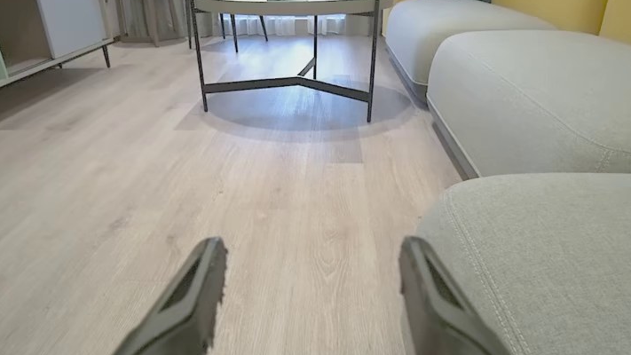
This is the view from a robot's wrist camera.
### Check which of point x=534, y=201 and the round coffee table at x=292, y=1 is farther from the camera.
That would be the round coffee table at x=292, y=1.

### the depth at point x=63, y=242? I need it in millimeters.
Around 1035 mm.

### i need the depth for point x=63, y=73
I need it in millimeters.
Around 2615 mm.

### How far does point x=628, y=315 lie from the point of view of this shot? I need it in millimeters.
I'd estimate 334 mm.

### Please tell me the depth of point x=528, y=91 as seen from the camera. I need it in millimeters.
Approximately 916 mm.

